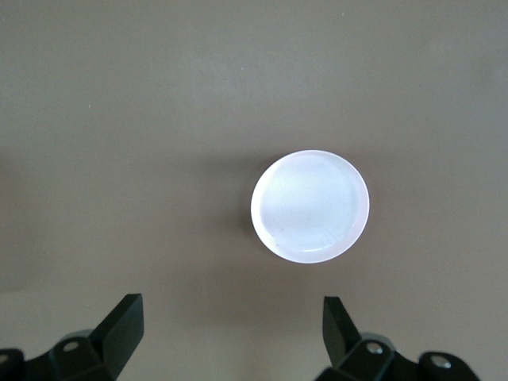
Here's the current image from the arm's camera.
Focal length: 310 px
What's the fingertip-to-target distance if the target is the empty pink plate near (309, 206)?
[A] 0.08 m
[B] 0.35 m
[C] 0.04 m
[D] 0.17 m
B
